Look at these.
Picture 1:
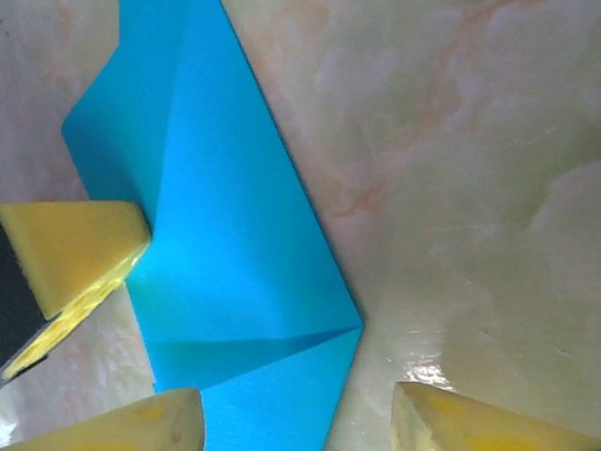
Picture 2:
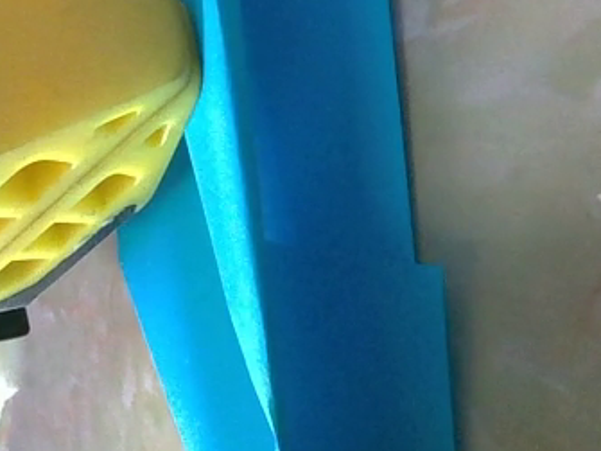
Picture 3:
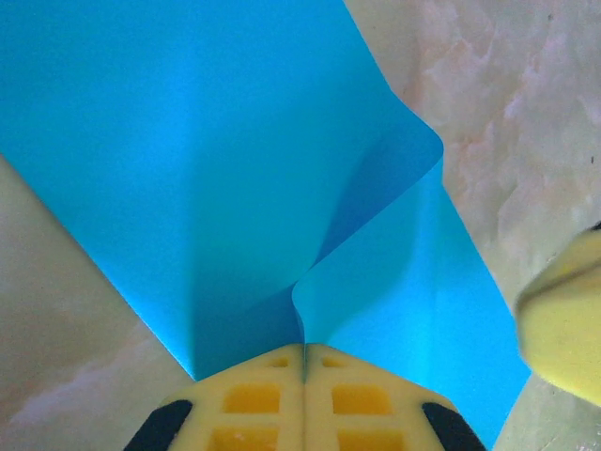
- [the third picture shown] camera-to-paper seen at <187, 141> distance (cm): 9
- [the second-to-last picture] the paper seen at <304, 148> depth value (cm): 9
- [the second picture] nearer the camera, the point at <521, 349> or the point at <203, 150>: point at <521, 349>
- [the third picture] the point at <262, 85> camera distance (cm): 10
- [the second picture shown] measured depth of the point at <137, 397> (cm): 17
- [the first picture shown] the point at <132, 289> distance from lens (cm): 17
